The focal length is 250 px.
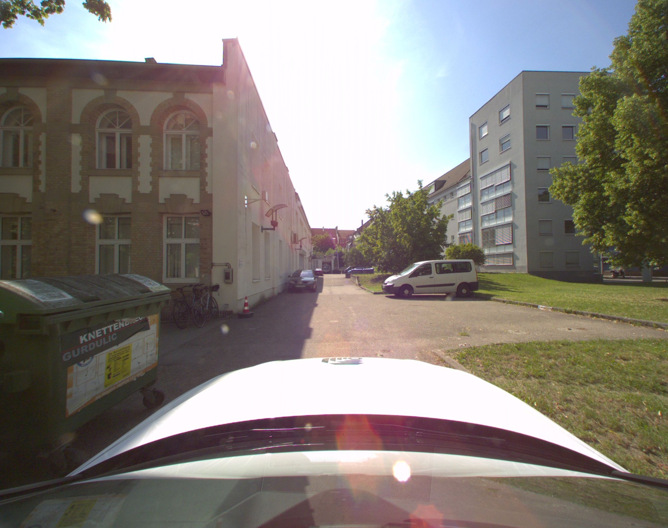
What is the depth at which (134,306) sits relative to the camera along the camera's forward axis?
2.42 m

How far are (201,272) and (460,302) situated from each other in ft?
32.6

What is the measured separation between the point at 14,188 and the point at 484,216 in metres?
35.5

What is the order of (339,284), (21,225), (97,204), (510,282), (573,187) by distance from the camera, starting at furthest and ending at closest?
(339,284) → (510,282) → (573,187) → (21,225) → (97,204)

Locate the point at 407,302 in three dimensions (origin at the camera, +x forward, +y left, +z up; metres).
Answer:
(10.62, -2.90, -1.68)

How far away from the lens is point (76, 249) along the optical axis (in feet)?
25.8

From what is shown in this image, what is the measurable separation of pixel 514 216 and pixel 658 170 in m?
18.2

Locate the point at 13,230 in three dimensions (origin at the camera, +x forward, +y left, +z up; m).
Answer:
(8.33, 10.85, 1.06)

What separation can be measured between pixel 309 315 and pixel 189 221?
535 centimetres

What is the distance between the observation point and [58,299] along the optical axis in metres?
1.78

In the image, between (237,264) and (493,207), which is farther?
(493,207)

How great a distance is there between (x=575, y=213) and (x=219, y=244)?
1603cm

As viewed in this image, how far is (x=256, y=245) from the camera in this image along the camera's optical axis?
35.2 feet

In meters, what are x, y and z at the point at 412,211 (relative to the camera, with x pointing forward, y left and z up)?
(21.12, -6.23, 4.26)

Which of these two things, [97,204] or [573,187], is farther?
[573,187]

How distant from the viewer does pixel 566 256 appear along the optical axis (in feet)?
79.0

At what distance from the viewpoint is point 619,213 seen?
35.4ft

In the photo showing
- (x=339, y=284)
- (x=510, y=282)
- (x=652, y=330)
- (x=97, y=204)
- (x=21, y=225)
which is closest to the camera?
(x=652, y=330)

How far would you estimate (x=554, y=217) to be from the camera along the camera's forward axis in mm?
24179

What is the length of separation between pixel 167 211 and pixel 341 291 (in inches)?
405

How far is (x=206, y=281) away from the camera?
26.4 feet

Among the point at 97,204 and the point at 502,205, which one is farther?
the point at 502,205

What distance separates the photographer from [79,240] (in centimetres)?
786
